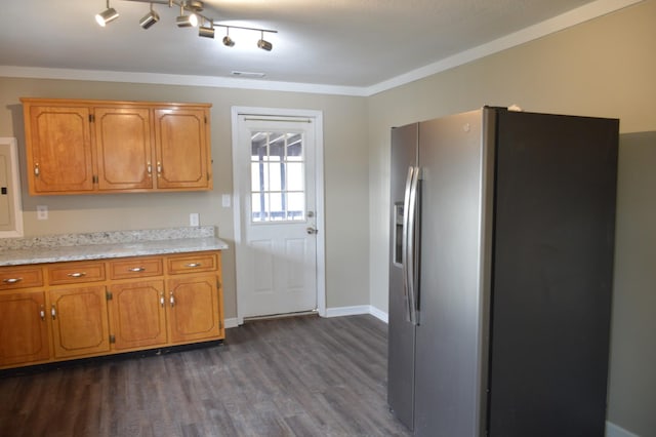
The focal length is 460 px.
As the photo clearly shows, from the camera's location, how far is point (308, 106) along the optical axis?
468 cm

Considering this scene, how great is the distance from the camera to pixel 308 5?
248 cm

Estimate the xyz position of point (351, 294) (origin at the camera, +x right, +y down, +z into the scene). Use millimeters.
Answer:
(251, 832, 4969)

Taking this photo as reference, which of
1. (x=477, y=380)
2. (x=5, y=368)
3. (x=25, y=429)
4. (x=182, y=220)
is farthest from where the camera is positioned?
(x=182, y=220)

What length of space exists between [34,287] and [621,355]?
3.89 m

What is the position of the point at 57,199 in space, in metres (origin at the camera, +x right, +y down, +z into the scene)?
(-2.32, -0.16, 3.92)

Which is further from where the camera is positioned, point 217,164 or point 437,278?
point 217,164

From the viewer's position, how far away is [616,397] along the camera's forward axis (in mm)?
2469

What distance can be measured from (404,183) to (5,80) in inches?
135

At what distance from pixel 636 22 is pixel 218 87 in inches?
130

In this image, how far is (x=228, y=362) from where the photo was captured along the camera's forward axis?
3682 millimetres

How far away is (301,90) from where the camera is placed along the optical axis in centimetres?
462

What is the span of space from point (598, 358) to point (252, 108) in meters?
3.51

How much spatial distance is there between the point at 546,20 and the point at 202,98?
116 inches

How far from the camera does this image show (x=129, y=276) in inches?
143

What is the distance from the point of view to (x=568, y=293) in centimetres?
224

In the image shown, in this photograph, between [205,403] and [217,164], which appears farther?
[217,164]

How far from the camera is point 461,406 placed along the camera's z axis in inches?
85.6

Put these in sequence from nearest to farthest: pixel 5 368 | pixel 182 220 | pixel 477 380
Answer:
pixel 477 380, pixel 5 368, pixel 182 220

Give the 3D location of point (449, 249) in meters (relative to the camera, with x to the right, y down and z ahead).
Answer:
(0.59, 0.15, 2.21)

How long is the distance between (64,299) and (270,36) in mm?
2485

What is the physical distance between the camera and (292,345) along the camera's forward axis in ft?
13.3
